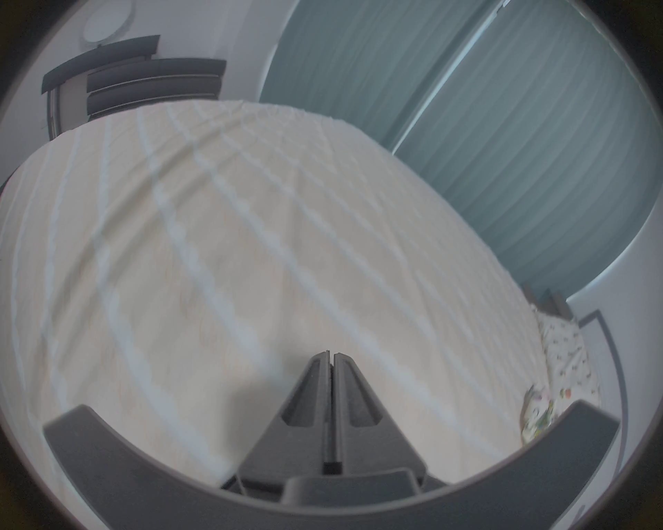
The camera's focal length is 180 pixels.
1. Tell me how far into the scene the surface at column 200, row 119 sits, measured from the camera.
Its depth is about 0.262 m.
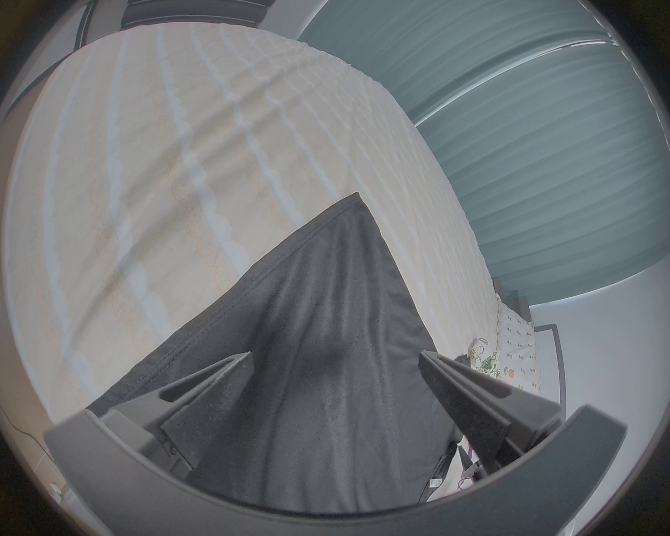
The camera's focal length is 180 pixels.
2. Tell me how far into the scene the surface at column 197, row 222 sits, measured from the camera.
Its depth is about 0.126 m.
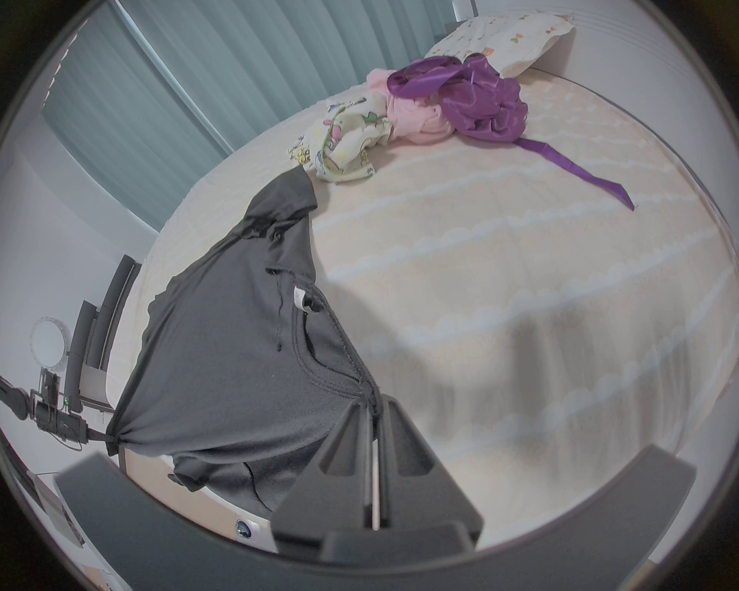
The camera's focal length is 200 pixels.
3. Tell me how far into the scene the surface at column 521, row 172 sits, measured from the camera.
Its depth is about 0.174 m.
